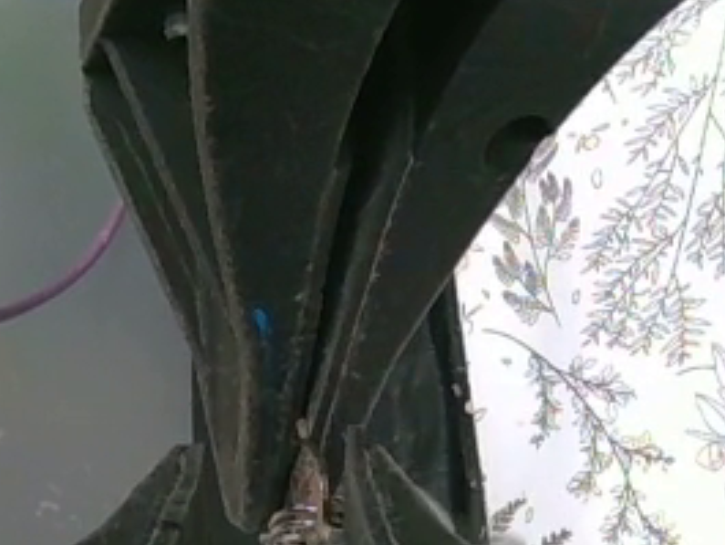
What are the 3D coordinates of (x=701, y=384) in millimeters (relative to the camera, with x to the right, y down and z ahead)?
(107, 36, 349)

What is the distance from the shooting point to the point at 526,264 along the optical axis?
1.328 feet

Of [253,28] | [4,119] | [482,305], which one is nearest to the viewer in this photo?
[253,28]

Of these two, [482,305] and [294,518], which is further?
[482,305]

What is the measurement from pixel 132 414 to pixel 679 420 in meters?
0.254

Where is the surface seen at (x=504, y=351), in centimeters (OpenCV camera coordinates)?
(5.1, 2.9, 39.4)

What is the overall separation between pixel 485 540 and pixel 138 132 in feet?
0.791

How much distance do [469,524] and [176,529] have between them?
0.278 metres

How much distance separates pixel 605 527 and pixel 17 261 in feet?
1.259

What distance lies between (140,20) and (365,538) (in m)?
0.076

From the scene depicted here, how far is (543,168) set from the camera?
420 millimetres

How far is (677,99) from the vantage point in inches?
15.75

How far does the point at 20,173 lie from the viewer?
0.637 metres

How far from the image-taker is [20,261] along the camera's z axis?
0.598 metres

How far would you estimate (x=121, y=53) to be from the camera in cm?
15.0

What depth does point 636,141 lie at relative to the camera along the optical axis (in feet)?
1.319

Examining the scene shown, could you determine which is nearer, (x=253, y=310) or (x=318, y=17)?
(x=318, y=17)

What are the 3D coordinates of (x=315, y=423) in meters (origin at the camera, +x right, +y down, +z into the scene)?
(-0.007, 0.022, 0.153)

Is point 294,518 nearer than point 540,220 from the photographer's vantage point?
Yes

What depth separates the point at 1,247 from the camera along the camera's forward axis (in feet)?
2.016

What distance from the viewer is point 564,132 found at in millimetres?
422

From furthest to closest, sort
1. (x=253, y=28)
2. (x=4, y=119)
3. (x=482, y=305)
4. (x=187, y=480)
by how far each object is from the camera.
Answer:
(x=4, y=119)
(x=482, y=305)
(x=187, y=480)
(x=253, y=28)

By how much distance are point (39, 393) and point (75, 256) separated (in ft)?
0.257
